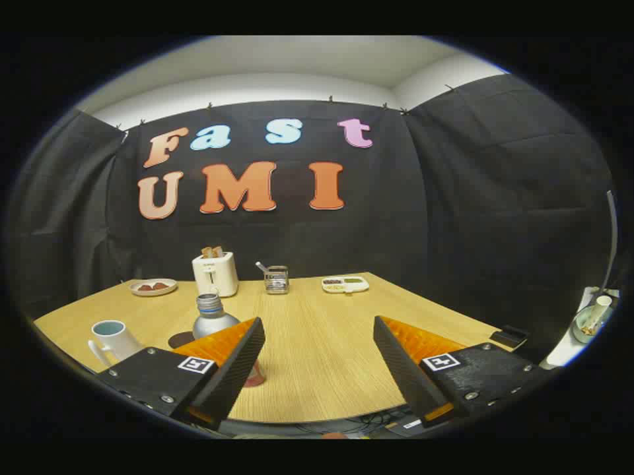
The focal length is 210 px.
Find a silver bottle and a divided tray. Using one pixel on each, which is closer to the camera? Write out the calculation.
Silver bottle: pixel (211, 318), depth: about 21.3 cm
Divided tray: pixel (345, 284), depth: about 71.4 cm
Comparison: 21.3 < 71.4
Answer: silver bottle
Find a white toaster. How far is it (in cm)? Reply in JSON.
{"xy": [214, 274], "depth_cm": 66.6}
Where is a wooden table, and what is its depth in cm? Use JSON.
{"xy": [319, 356], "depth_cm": 32.6}
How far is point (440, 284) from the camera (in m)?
0.882
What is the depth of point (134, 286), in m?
0.650
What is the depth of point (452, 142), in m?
0.746
